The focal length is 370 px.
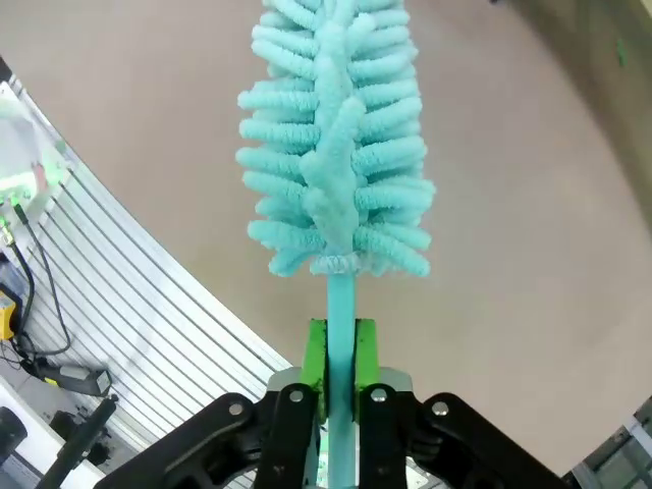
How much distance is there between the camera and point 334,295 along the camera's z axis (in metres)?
0.121

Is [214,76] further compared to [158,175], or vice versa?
[158,175]

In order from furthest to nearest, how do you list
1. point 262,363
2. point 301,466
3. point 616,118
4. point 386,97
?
point 262,363, point 616,118, point 386,97, point 301,466

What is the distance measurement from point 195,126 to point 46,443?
2.207 feet

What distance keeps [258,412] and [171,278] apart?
449 millimetres

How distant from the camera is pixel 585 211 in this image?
0.317 metres

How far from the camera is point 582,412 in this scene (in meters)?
0.388

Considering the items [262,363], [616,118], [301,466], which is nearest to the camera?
[301,466]

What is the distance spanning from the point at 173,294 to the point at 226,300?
0.198 m

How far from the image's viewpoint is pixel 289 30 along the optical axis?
0.369ft

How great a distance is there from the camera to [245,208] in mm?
327

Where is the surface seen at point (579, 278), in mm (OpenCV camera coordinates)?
(279, 30, 336)

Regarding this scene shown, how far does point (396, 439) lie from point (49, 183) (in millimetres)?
603

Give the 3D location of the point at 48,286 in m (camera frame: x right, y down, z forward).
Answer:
(-0.478, 0.061, 0.507)

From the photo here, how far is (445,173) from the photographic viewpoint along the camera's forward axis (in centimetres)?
31.4

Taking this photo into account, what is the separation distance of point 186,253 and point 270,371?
26.7cm

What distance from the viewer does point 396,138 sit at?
112 mm

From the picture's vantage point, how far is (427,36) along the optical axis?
0.923 ft

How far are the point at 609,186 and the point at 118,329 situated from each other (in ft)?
2.315

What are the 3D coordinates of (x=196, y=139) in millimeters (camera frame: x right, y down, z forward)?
(-118, -102, 311)

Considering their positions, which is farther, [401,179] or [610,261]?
[610,261]

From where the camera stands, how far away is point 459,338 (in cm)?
35.7

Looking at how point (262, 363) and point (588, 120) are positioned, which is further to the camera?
point (262, 363)
